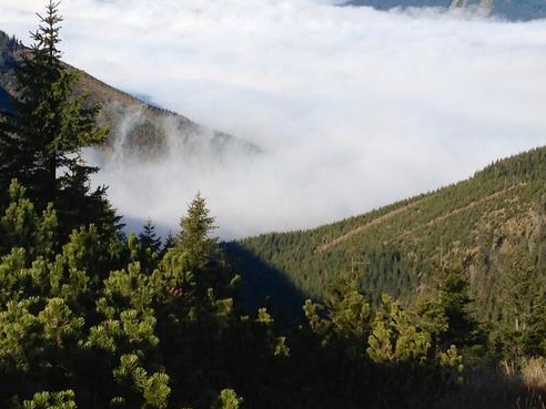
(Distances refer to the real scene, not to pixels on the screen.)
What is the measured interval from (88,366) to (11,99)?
19522 millimetres

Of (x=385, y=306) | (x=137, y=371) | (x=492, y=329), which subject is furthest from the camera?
(x=492, y=329)

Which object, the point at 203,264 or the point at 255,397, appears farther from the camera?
the point at 203,264

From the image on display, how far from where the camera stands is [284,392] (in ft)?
32.7

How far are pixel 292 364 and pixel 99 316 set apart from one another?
5.12 metres

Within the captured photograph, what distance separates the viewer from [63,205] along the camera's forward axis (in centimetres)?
2301

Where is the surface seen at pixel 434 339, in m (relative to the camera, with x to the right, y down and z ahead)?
(4.22, 3.50, 19.77)

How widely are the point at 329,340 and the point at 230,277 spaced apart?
2330mm

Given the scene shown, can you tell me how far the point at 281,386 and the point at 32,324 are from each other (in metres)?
4.42

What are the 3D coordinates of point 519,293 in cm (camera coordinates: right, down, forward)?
(2579, 908, 7848)

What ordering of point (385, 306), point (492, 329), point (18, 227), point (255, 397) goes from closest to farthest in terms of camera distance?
point (255, 397), point (18, 227), point (385, 306), point (492, 329)

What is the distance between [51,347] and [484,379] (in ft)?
37.9

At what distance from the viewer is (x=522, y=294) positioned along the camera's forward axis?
258 ft

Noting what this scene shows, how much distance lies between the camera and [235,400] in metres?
6.64

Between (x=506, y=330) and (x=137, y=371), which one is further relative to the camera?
(x=506, y=330)

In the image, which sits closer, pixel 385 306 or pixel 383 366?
pixel 383 366

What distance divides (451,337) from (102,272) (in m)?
41.1

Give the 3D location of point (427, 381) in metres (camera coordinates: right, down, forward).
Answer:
(2.77, 3.14, 13.60)

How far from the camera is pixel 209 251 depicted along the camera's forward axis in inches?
1461

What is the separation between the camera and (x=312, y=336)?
563 inches

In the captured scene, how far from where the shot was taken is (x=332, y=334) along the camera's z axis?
588 inches

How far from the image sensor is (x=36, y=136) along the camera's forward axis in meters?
24.3

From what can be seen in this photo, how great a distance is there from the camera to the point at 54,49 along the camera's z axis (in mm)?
25309
